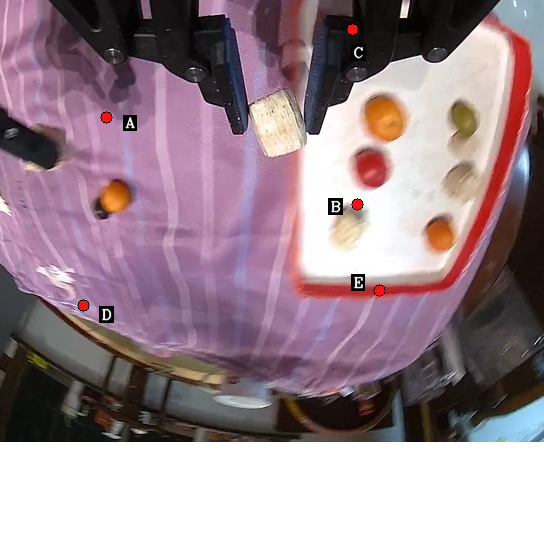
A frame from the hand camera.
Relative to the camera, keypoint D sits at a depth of 48.8 centimetres.
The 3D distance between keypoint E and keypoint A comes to 35.9 centimetres.
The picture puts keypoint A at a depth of 21.6 centimetres.
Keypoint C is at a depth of 6.0 centimetres.
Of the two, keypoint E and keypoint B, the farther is keypoint E.
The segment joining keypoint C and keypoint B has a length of 20.7 centimetres.
